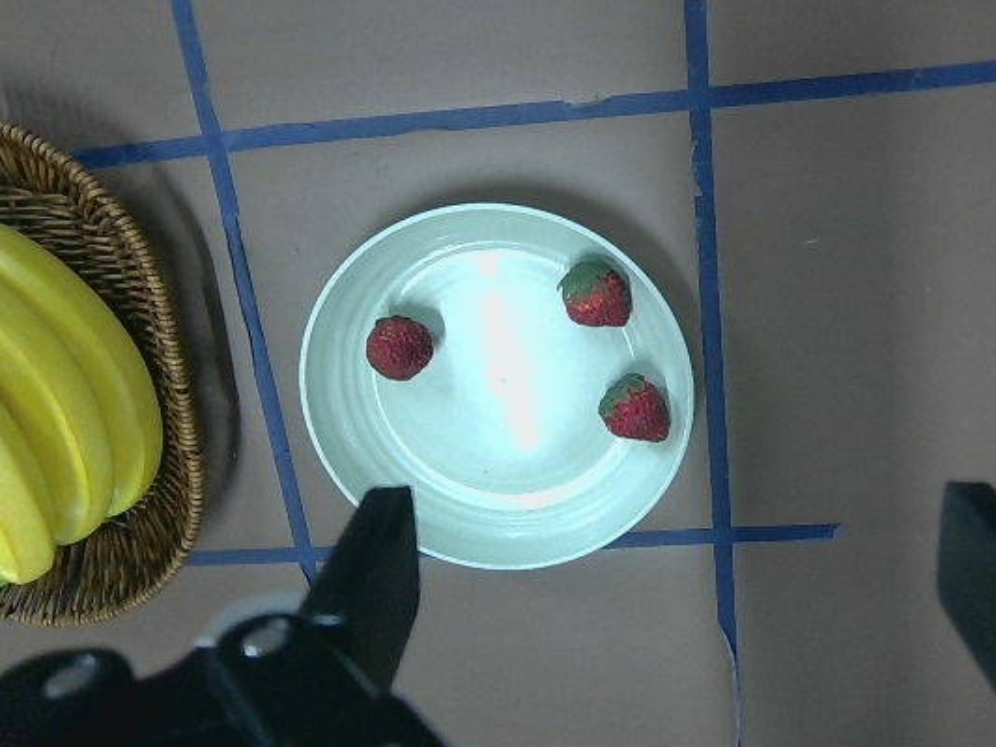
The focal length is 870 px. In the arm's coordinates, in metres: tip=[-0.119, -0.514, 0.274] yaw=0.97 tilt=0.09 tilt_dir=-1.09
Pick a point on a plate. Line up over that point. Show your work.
Plate: pixel (509, 458)
Going straight down, the gripper lands at: (673, 213)
Offset right in the image ≈ -0.087 m
Offset up in the image ≈ -0.130 m
Image right, in the arm's axes = (cos(yaw), sin(yaw)) = (cos(0.97), sin(0.97)) = (0.565, 0.825)
Image up, in the arm's axes = (-sin(yaw), cos(yaw)) = (-0.825, 0.565)
Move = offset right · image right + offset up · image up = -0.087 · (0.565, 0.825) + (-0.130) · (-0.825, 0.565) = (0.058, -0.145) m
Goal = tip + move = (-0.119, -0.514) + (0.058, -0.145) = (-0.061, -0.659) m
Distance to move = √(0.058² + (-0.145)²) = 0.156 m
Lined up to begin with (within 0.02 m)? 0.156 ≥ 0.02, so no
